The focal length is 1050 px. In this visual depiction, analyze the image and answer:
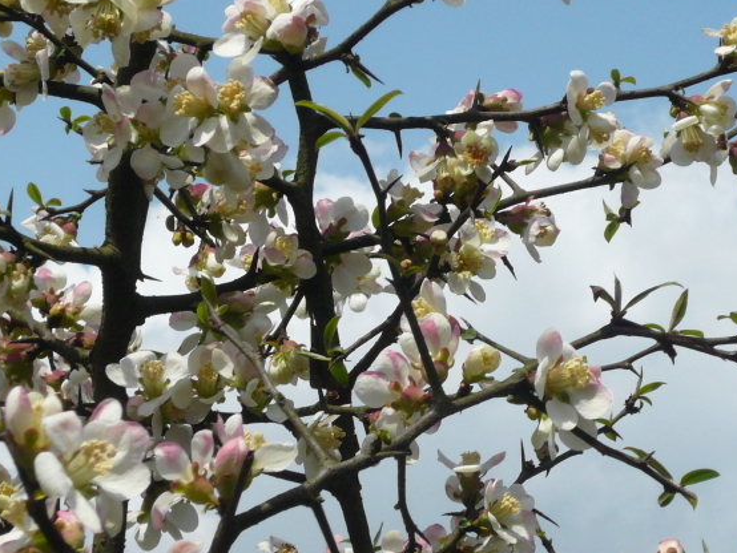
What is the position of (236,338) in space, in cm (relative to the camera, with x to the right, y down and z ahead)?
(-21, 10, 169)

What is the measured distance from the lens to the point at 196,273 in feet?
8.17

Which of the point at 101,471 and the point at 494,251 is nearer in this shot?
the point at 101,471

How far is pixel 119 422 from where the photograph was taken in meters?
1.19

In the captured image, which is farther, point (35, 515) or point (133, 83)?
point (133, 83)

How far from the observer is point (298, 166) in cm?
209

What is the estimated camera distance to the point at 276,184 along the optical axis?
196cm

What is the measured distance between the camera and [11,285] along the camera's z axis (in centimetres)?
196

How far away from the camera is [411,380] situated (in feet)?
5.52

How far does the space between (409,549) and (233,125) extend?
0.74 metres

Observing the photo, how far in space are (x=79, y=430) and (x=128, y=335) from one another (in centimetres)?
100

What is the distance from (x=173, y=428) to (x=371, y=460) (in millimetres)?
510

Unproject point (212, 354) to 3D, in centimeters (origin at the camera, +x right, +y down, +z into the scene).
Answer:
(-26, 13, 180)

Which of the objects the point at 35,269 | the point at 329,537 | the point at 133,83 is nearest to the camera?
the point at 329,537

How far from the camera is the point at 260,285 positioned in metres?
2.04

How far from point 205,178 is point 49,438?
85 centimetres

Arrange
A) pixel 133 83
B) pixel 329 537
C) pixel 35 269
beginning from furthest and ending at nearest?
pixel 35 269
pixel 133 83
pixel 329 537

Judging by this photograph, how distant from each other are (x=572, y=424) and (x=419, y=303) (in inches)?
18.6

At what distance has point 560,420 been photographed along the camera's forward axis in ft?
4.96

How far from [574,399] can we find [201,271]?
3.85ft

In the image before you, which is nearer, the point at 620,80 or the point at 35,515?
the point at 35,515

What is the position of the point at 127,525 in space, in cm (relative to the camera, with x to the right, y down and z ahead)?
(-39, 41, 175)

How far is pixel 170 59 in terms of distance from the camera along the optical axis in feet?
6.40
